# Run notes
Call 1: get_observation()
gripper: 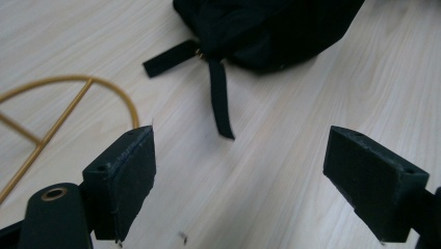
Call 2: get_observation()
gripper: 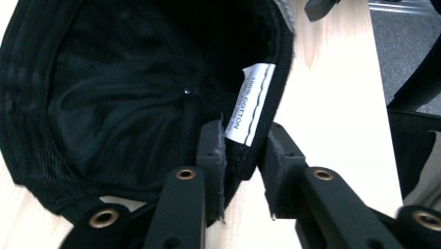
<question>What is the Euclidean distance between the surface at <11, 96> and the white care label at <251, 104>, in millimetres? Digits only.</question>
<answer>182</answer>
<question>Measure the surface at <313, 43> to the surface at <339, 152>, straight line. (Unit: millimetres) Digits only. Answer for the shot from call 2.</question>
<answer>113</answer>
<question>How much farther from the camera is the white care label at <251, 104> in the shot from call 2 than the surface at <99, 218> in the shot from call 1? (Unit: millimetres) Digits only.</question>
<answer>29</answer>
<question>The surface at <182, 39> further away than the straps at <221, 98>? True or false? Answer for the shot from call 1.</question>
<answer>True.</answer>
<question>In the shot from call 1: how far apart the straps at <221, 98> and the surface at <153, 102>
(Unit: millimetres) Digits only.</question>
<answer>74</answer>
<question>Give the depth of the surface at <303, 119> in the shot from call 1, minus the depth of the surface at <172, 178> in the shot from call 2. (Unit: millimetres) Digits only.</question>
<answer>130</answer>
